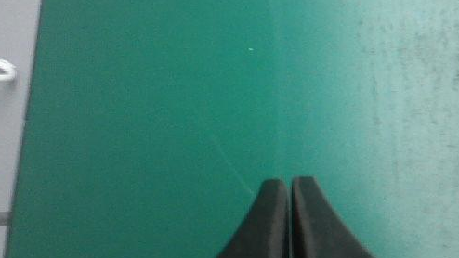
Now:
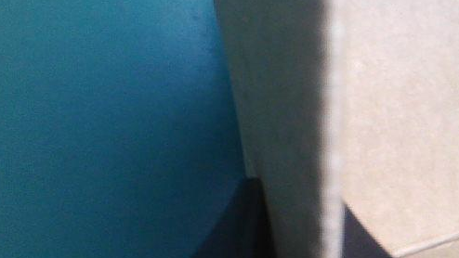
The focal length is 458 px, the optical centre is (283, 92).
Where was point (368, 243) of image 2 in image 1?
on the gripper
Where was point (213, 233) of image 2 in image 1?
on the gripper
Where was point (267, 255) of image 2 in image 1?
on the gripper
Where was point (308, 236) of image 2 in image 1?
on the gripper
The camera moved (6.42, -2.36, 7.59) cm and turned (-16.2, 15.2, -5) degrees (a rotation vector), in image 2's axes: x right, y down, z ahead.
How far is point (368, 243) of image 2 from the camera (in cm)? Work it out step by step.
In image 1: it moves with the camera, so can't triangulate
Depth: about 8.4 cm
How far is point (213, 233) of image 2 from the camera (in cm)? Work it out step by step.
In image 1: it moves with the camera, so can't triangulate
Depth: about 8.9 cm
